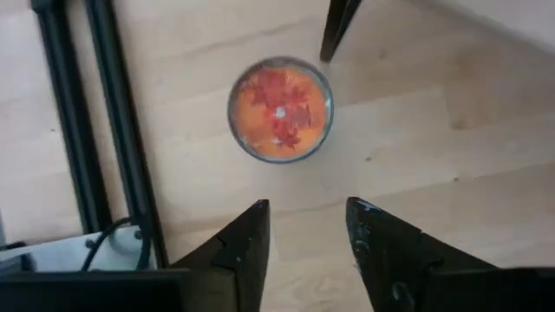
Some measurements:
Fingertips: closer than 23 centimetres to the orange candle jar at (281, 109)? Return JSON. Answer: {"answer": true}
